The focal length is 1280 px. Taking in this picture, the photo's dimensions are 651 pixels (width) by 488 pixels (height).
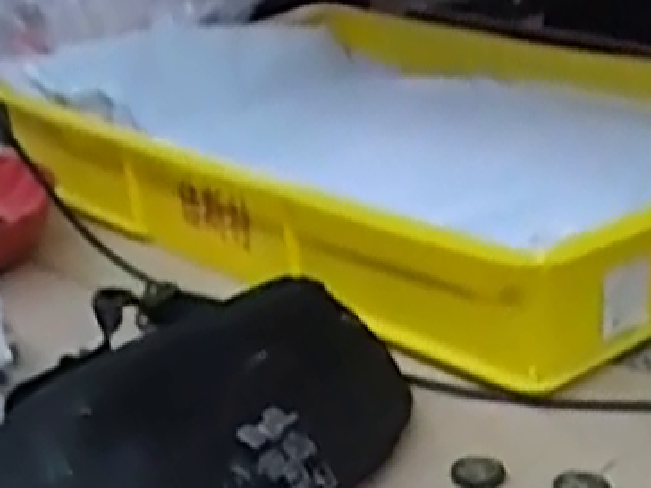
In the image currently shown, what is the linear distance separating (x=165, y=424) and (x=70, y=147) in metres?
0.43

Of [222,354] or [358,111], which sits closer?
[222,354]

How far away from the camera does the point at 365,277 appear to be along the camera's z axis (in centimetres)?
79.6

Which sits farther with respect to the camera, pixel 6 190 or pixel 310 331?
pixel 6 190

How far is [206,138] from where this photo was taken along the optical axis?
1.17m

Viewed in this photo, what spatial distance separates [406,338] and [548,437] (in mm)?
132

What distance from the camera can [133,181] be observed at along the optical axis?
3.091 feet

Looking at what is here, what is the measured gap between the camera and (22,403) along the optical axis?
616 mm

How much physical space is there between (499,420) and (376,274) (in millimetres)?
133

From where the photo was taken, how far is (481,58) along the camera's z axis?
4.105 feet

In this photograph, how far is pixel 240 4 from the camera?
126.7 cm

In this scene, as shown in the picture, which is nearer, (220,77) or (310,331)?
(310,331)

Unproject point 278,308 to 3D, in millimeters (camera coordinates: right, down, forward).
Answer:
(-25, 33, 666)

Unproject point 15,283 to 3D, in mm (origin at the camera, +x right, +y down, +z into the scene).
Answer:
(-223, 28, 912)

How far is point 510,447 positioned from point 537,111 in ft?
1.33

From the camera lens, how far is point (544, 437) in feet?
2.26

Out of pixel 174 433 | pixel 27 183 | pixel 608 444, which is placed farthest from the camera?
pixel 27 183

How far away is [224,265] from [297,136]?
0.33 meters

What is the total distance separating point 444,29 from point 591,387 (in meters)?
0.57

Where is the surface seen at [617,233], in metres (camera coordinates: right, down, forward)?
(0.163, -0.006, 0.725)

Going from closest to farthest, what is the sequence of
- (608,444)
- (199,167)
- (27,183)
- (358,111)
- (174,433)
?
1. (174,433)
2. (608,444)
3. (199,167)
4. (27,183)
5. (358,111)

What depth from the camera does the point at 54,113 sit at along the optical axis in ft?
3.31

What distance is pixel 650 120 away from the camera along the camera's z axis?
38.08 inches
